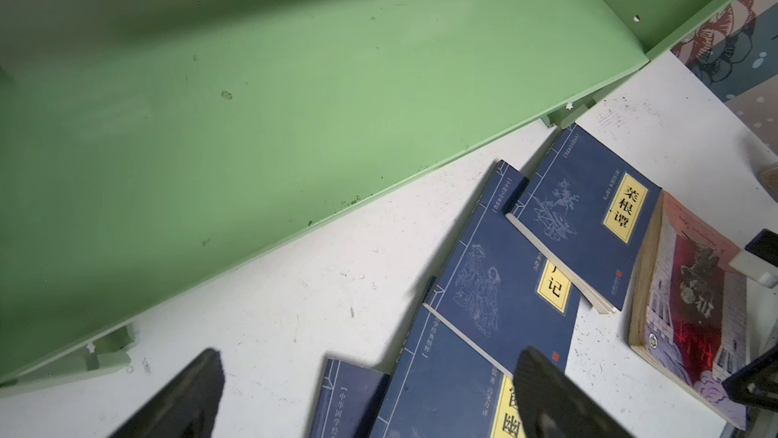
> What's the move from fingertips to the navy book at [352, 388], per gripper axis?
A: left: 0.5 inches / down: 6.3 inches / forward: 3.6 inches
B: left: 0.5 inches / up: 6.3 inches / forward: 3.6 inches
A
